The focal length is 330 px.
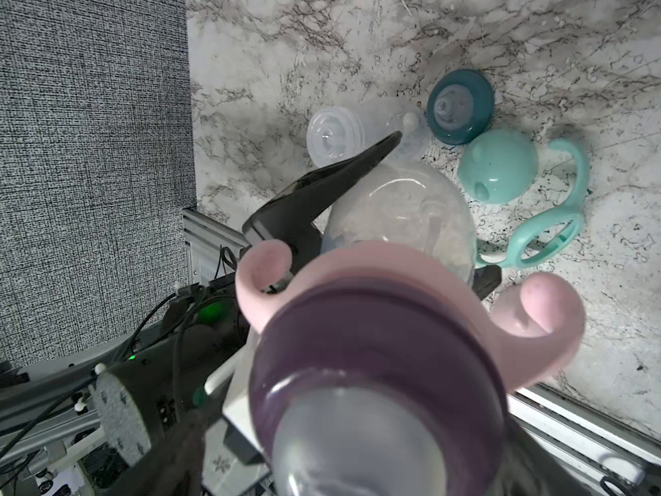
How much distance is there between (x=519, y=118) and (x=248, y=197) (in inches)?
17.24

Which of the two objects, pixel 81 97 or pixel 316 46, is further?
pixel 81 97

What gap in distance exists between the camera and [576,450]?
343mm

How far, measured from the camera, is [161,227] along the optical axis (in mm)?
750

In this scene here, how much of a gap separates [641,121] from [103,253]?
2.698 feet

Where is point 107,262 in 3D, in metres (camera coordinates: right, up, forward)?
(-0.444, -0.026, 0.689)

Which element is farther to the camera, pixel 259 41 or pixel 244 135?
pixel 244 135

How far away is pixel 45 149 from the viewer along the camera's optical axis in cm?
57.1

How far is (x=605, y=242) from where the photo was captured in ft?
0.95

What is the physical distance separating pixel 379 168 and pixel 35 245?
678 millimetres

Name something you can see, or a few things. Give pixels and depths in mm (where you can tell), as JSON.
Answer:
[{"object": "clear baby bottle", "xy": [398, 217]}, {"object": "mint cap", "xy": [497, 166], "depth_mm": 289}, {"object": "purple nipple collar", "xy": [377, 366]}, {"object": "teal collar", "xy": [460, 107], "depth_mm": 317}]

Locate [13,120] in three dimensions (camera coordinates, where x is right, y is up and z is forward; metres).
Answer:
(-0.487, 0.184, 0.534)

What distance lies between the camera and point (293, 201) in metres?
0.17

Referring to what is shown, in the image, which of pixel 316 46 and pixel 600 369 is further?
pixel 316 46

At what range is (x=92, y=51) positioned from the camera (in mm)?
579

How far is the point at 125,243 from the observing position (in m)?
0.70

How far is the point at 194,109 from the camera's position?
64.7 centimetres

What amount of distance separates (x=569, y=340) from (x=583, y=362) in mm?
284
